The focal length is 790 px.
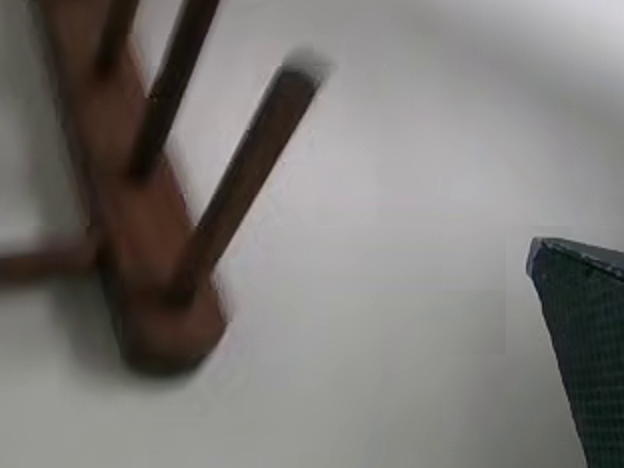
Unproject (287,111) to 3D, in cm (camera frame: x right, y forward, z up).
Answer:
(-0.5, 13.7, 2.1)

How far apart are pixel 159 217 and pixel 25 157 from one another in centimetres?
4.8

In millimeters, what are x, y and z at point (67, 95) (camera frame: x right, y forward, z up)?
(-69, 214, 39)

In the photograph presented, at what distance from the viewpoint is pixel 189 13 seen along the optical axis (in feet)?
0.52

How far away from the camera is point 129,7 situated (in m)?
0.20

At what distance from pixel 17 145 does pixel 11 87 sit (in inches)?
0.85

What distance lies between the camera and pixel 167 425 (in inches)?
7.32

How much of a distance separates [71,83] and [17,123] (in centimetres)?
2.0

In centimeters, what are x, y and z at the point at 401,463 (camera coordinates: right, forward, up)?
(2.1, 20.2, -5.6)

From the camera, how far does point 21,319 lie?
185 mm

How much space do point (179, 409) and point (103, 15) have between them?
120 mm

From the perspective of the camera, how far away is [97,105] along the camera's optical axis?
20.9cm

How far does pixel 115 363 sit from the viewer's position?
0.19 metres

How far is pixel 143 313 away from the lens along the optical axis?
0.600 ft

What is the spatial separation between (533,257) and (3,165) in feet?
0.49

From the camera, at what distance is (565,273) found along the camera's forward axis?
0.10 metres

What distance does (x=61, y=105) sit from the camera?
0.726ft
